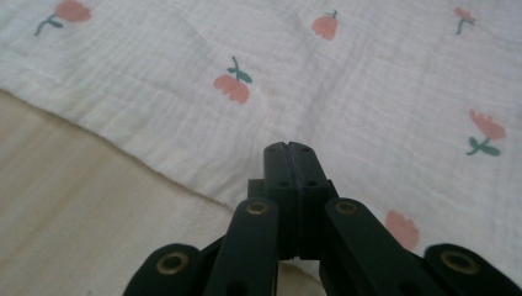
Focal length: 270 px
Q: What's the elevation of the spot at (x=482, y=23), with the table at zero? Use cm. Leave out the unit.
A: 0.0
